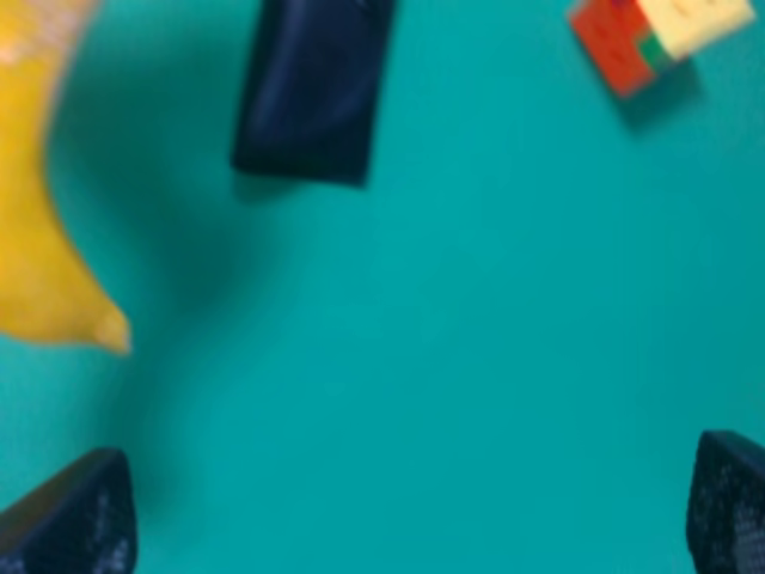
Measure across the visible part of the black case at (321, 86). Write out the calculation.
Actual size ≈ 6.3 cm
Edge pixels: (247, 74), (377, 96)
Apparent size = √((377 - 247)² + (96 - 74)²) = 132 px
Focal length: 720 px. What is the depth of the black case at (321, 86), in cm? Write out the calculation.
Depth = focal length · actual size / apparent size = 720 · 6.3 / 132 = 34.4 cm
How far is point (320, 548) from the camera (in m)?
0.354
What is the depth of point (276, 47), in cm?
33.0
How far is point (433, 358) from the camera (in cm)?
37.7
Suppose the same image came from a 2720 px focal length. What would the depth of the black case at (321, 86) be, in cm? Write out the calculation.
Depth = focal length · actual size / apparent size = 2720 · 6.3 / 132 = 129.8 cm
